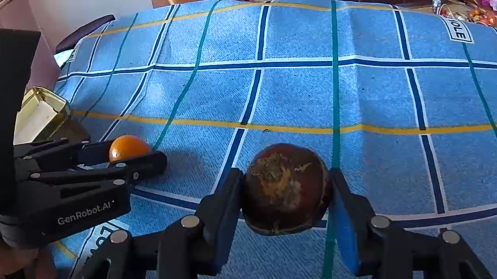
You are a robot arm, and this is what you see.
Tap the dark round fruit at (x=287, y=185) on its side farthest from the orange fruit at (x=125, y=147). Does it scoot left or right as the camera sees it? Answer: left
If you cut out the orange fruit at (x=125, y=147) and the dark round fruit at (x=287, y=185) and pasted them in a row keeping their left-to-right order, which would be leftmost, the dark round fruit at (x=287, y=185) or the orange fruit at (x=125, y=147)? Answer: the orange fruit
